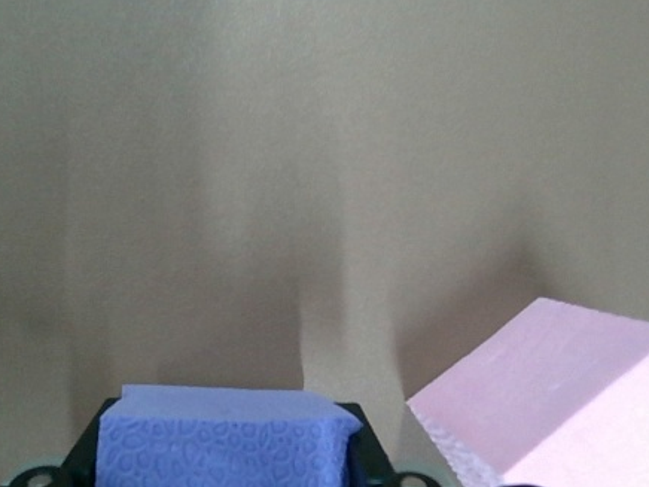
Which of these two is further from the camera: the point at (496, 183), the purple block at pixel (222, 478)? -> the point at (496, 183)
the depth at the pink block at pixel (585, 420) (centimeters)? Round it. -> 15 centimeters
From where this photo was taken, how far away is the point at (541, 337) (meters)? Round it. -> 0.19 meters
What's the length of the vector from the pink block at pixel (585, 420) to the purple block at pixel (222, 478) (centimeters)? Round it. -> 9 centimeters
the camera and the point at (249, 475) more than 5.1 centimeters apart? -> yep
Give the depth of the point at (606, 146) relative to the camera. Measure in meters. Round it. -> 0.22 meters
